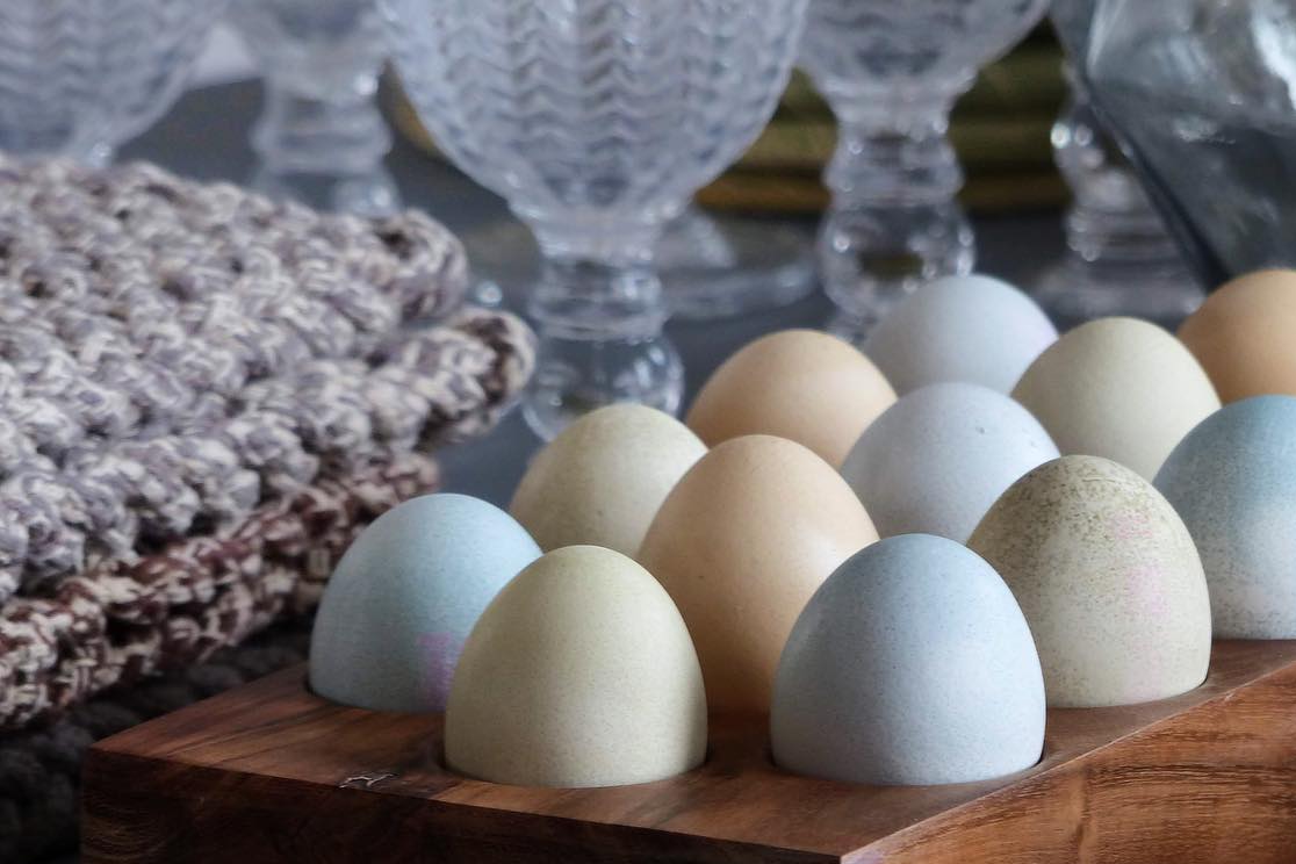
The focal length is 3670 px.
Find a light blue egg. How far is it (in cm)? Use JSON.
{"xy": [911, 671], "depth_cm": 59.8}
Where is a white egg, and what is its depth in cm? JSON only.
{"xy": [577, 679], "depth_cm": 60.3}
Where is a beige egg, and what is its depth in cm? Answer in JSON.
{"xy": [749, 555], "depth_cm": 65.1}
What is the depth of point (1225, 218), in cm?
92.9
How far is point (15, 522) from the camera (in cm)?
66.6
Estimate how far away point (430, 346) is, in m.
0.810
